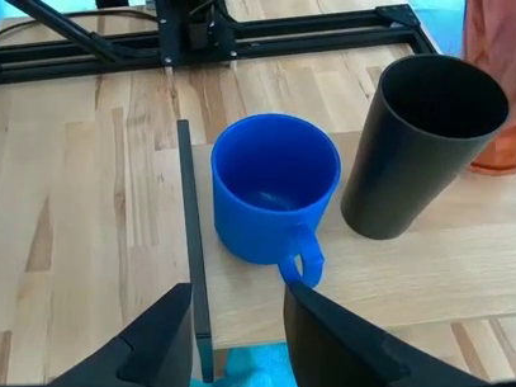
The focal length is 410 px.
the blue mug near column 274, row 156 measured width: 7.4 cm
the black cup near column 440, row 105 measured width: 7.2 cm
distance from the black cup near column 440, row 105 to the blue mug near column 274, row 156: 11.9 cm
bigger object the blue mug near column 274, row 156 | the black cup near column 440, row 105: The black cup
